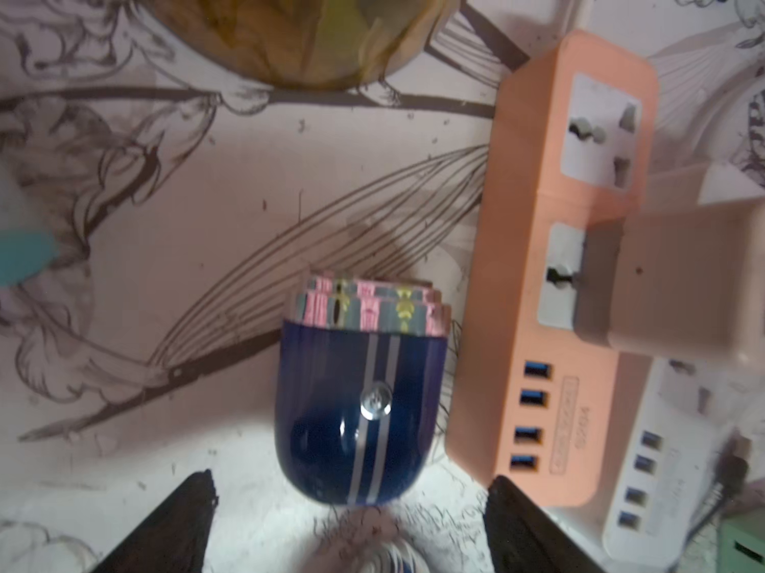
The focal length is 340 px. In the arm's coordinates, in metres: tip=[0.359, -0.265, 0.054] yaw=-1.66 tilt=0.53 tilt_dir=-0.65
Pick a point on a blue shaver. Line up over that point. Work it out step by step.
Blue shaver: pixel (359, 402)
Where the gripper would land: (342, 477)
Error right in the image ~ 0.005 m
Error up in the image ~ 0.022 m
Image right, in the arm's axes = (cos(yaw), sin(yaw)) = (cos(-1.66), sin(-1.66)) = (-0.089, -0.996)
Image up, in the arm's axes = (-sin(yaw), cos(yaw)) = (0.996, -0.089)
Move = error right * image right + error up * image up = 0.005 * (-0.089, -0.996) + 0.022 * (0.996, -0.089) = (0.021, -0.007) m
Goal = tip + move = (0.359, -0.265) + (0.021, -0.007) = (0.380, -0.272) m
Length of the move = sqrt(0.021**2 + (-0.007)**2) = 0.022 m
Lined up before moving (within 0.02 m)? 0.022 >= 0.02, so no
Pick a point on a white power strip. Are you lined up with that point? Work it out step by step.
White power strip: pixel (647, 477)
Where the gripper would land: (342, 477)
Error right in the image ~ 0.128 m
Error up in the image ~ -0.020 m
Image right, in the arm's axes = (cos(yaw), sin(yaw)) = (cos(-1.66), sin(-1.66)) = (-0.089, -0.996)
Image up, in the arm's axes = (-sin(yaw), cos(yaw)) = (0.996, -0.089)
Move = error right * image right + error up * image up = 0.128 * (-0.089, -0.996) + (-0.020) * (0.996, -0.089) = (-0.031, -0.126) m
Goal = tip + move = (0.359, -0.265) + (-0.031, -0.126) = (0.328, -0.391) m
Length of the move = sqrt((-0.031)**2 + (-0.126)**2) = 0.130 m
Lined up (within 0.02 m)? 0.130 >= 0.02, so no
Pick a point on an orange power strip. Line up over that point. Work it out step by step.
Orange power strip: pixel (541, 317)
Where the gripper would land: (342, 477)
Error right in the image ~ 0.072 m
Error up in the image ~ 0.043 m
Image right, in the arm's axes = (cos(yaw), sin(yaw)) = (cos(-1.66), sin(-1.66)) = (-0.089, -0.996)
Image up, in the arm's axes = (-sin(yaw), cos(yaw)) = (0.996, -0.089)
Move = error right * image right + error up * image up = 0.072 * (-0.089, -0.996) + 0.043 * (0.996, -0.089) = (0.036, -0.076) m
Goal = tip + move = (0.359, -0.265) + (0.036, -0.076) = (0.395, -0.341) m
Length of the move = sqrt(0.036**2 + (-0.076)**2) = 0.084 m
Lined up before moving (within 0.02 m)? 0.084 >= 0.02, so no
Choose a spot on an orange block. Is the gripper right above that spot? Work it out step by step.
Orange block: pixel (516, 276)
Where the gripper would land: (342, 477)
Error right in the image ~ 0.064 m
Error up in the image ~ 0.057 m
Image right, in the arm's axes = (cos(yaw), sin(yaw)) = (cos(-1.66), sin(-1.66)) = (-0.089, -0.996)
Image up, in the arm's axes = (-sin(yaw), cos(yaw)) = (0.996, -0.089)
Move = error right * image right + error up * image up = 0.064 * (-0.089, -0.996) + 0.057 * (0.996, -0.089) = (0.051, -0.069) m
Goal = tip + move = (0.359, -0.265) + (0.051, -0.069) = (0.410, -0.334) m
Length of the move = sqrt(0.051**2 + (-0.069)**2) = 0.086 m
Lined up (within 0.02 m)? 0.086 >= 0.02, so no
